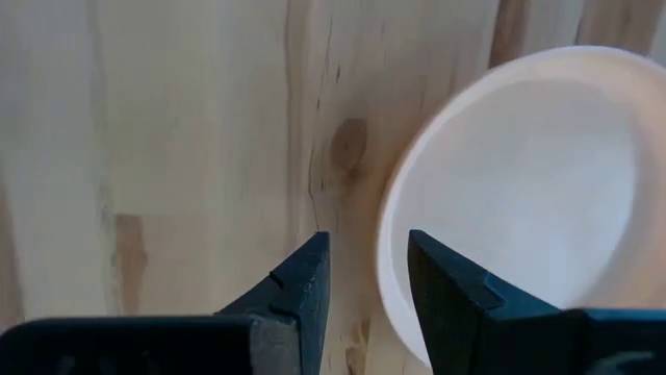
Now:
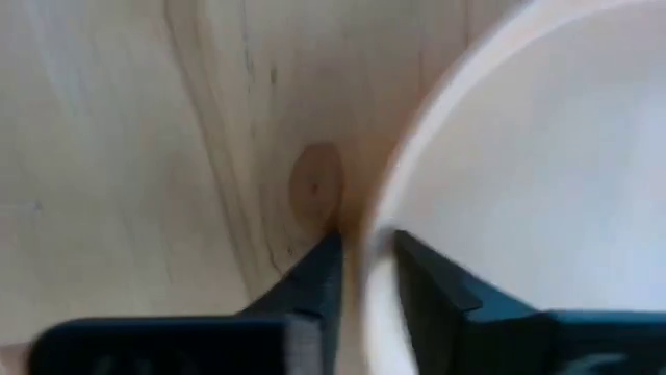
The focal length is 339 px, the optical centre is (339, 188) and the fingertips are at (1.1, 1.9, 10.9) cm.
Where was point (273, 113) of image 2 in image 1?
[332, 95]
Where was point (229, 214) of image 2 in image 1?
[290, 149]
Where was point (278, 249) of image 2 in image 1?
[315, 182]
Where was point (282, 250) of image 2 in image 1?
[317, 184]
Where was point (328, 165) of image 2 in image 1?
[358, 134]
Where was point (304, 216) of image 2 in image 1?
[336, 163]
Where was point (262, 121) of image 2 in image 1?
[325, 99]
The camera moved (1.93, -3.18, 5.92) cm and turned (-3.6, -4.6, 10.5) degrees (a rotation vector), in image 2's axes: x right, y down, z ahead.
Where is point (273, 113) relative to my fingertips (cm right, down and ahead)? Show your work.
In image 1: (332, 95)
Lens distortion: small
Corrected for the turn = (332, 95) rotated by (3.6, 4.6, -10.5) degrees = (340, 72)
Disparity in x = 340 - 273 = 67 px
Pixels from centre = 340 - 339 = 1 px
Depth = (focal length × move right - pixels from centre × move ahead) / disparity = (339 × 1.93 - 1 × 5.92) / 67 = (654.27 - 5.92) / 67 = 648.35 / 67 = 9.7 cm
Right of the camera = (x - centre x) × depth / focal length = (273 - 339) × 9.7 / 339 = -1.9 cm
Down from the camera = (y - centre y) × depth / focal length = (113 - 188) × 9.7 / 339 = -2.1 cm
From the fingertips = (right, down, depth) - fingertips = (-1.9, -2.1, 9.7) - (1.1, 1.9, 10.9) = (-3.0, -4.0, -1.2) cm
Is that point where the fingertips would close? no
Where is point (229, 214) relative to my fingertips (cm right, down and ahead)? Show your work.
In image 1: (290, 149)
Lens distortion: small
Corrected for the turn = (290, 149) rotated by (3.6, 4.6, -10.5) degrees = (309, 135)
Disparity in x = 309 - 229 = 80 px
Pixels from centre = 309 - 339 = -30 px
Depth = (focal length × move right - pixels from centre × move ahead) / disparity = (339 × 1.93 - (-30) × 5.92) / 80 = (654.27 - (-177.6)) / 80 = 831.87 / 80 = 10.4 cm
Right of the camera = (x - centre x) × depth / focal length = (229 - 339) × 10.4 / 339 = -3.4 cm
Down from the camera = (y - centre y) × depth / focal length = (214 - 188) × 10.4 / 339 = 0.8 cm
From the fingertips = (right, down, depth) - fingertips = (-3.4, 0.8, 10.4) - (1.1, 1.9, 10.9) = (-4.5, -1.1, -0.5) cm
Is that point where the fingertips would close? maybe
